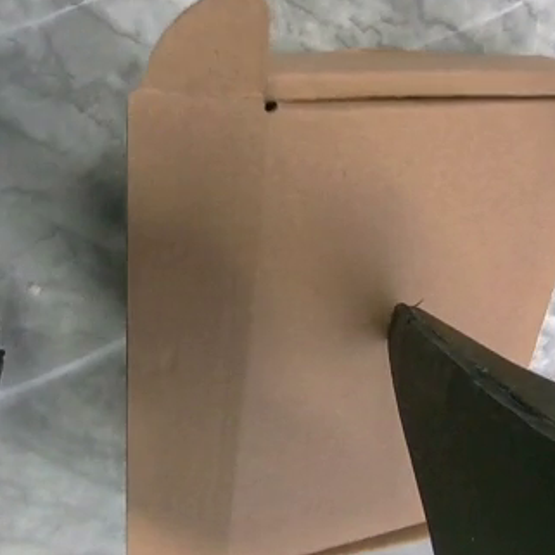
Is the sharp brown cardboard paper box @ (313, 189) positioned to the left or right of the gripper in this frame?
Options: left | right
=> right
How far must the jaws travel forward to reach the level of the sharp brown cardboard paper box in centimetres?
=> 0.9 cm
